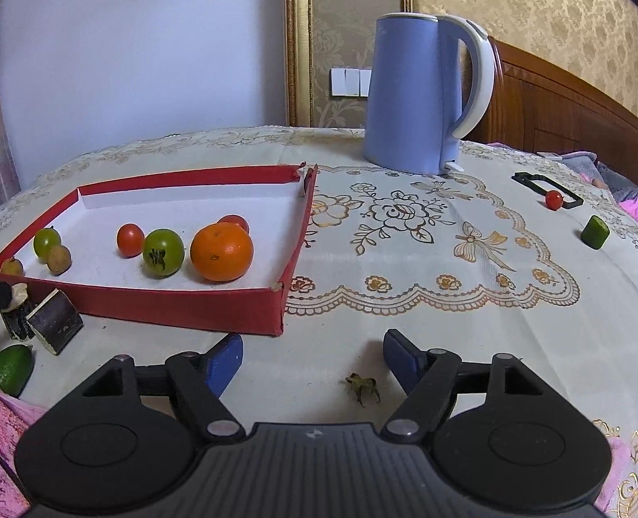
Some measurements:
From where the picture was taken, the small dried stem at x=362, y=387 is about fourteen centimetres away.
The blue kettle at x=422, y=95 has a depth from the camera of thirty-four centimetres.
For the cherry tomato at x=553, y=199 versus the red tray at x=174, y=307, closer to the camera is the red tray.
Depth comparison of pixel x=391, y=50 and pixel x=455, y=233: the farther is pixel x=391, y=50.
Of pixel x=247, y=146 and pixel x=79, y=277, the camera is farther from pixel x=247, y=146.
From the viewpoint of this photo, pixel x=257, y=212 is twenty-nine centimetres away.
